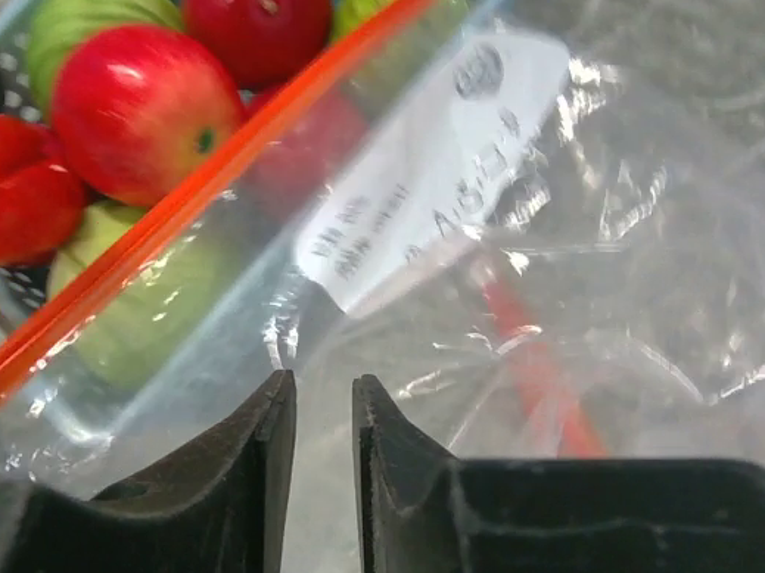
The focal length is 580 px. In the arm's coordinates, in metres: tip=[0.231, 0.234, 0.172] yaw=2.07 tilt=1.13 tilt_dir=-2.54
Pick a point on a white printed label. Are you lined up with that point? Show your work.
White printed label: at (431, 174)
Where the gripper would land if it went straight down: (404, 416)
Gap right in the image ≈ 0.023 m
Gap up in the image ≈ 0.090 m
Image right, in the arm's axes = (cos(yaw), sin(yaw)) = (cos(2.07), sin(2.07)) = (-0.479, 0.878)
Image up, in the arm's axes = (-sin(yaw), cos(yaw)) = (-0.878, -0.479)
Move = gap right · image right + gap up · image up = 0.023 · (-0.479, 0.878) + 0.090 · (-0.878, -0.479) = (-0.090, -0.023) m
New position = tip + move = (0.231, 0.234) + (-0.090, -0.023) = (0.141, 0.211) m
Length of the move = √((-0.090)² + (-0.023)²) = 0.093 m
Lined up (within 0.02 m)? 0.093 ≥ 0.02, so no
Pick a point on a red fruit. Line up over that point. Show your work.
Red fruit: at (146, 103)
Where the gripper would land if it went straight down: (404, 416)
Gap right in the image ≈ -0.082 m
Gap up in the image ≈ 0.112 m
Image right, in the arm's axes = (cos(yaw), sin(yaw)) = (cos(2.07), sin(2.07)) = (-0.479, 0.878)
Image up, in the arm's axes = (-sin(yaw), cos(yaw)) = (-0.878, -0.479)
Move = gap right · image right + gap up · image up = -0.082 · (-0.479, 0.878) + 0.112 · (-0.878, -0.479) = (-0.059, -0.126) m
New position = tip + move = (0.231, 0.234) + (-0.059, -0.126) = (0.172, 0.108) m
Length of the move = √((-0.059)² + (-0.126)²) = 0.139 m
Already lined up (within 0.02 m)? 0.139 ≥ 0.02, so no
